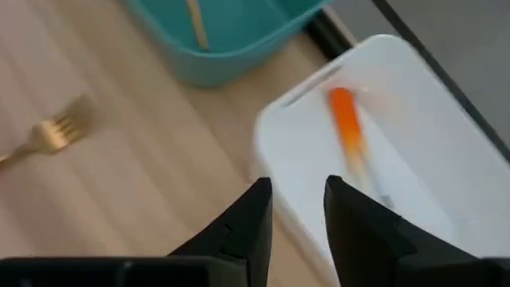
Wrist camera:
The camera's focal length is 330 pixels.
Question: If this photo were placed immediately to the right of another photo, would the white bin at (x=424, y=152) be closer to the join than to this photo's outer edge?
Answer: no

Question: Should a centred tool travel towards or away from the right side of the frame to grab the orange-handled utensil at (x=347, y=130)?
Answer: towards

